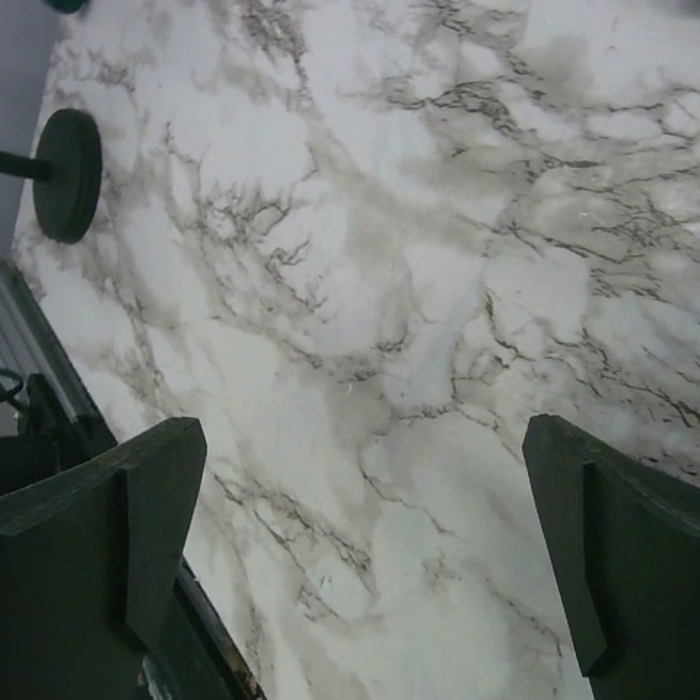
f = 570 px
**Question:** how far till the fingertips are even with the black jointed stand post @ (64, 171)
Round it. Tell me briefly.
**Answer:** Estimated 0.32 m.

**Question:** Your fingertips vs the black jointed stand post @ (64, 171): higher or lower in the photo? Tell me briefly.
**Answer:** In the photo, the fingertips appear lower than the black jointed stand post @ (64, 171).

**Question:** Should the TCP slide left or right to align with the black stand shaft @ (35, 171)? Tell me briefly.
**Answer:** The answer is left.

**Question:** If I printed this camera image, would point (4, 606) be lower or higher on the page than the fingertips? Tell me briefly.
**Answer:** In the camera image, point (4, 606) appears lower than the fingertips.

